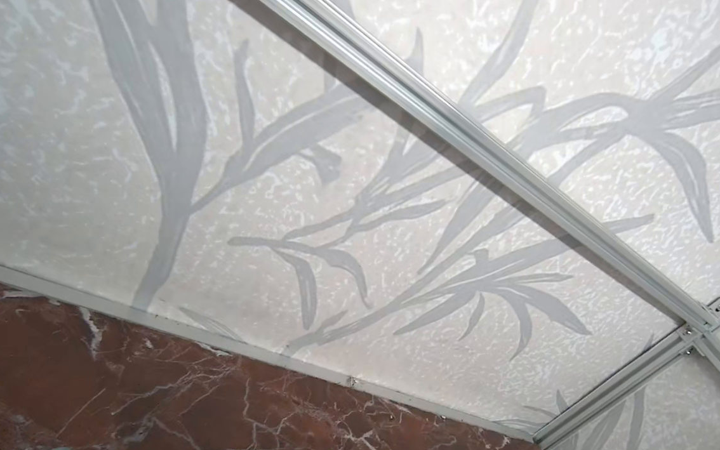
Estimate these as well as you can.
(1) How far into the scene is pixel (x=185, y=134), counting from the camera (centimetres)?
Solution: 45.7 cm
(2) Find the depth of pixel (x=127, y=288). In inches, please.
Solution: 21.5 in
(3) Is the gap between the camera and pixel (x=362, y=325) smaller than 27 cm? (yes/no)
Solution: no
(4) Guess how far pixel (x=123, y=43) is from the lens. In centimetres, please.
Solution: 40.9 cm
